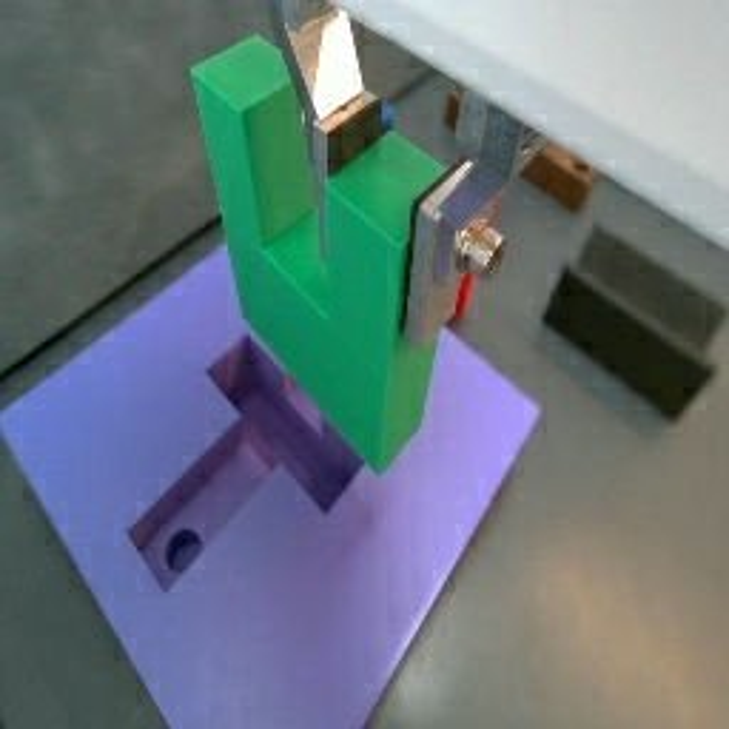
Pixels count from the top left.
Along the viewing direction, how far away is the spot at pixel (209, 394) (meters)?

It's roughly 0.270 m from the lens.

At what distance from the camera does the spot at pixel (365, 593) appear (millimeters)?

220 mm.

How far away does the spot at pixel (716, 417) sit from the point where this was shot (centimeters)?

Around 35.8 cm.

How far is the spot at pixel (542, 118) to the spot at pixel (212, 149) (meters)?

I'd say 0.147 m.

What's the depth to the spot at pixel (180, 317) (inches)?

I'd estimate 11.7 in.

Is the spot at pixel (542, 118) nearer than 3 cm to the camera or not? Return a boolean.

False

